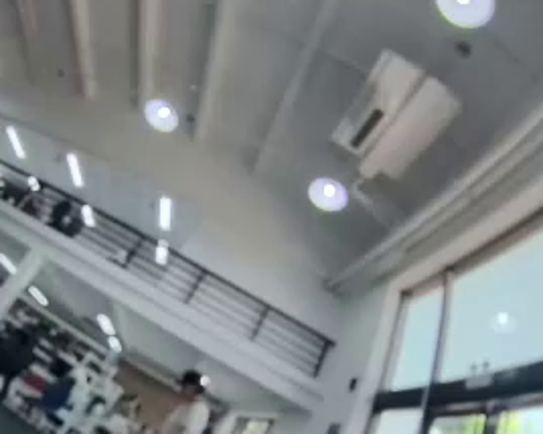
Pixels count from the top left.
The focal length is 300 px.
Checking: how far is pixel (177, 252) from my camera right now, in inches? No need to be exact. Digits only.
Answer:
200
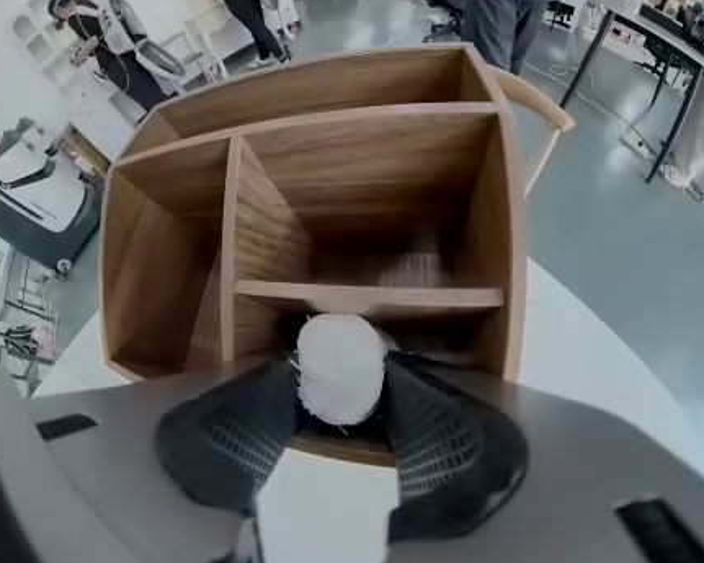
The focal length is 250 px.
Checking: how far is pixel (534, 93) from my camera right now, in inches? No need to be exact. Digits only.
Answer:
11
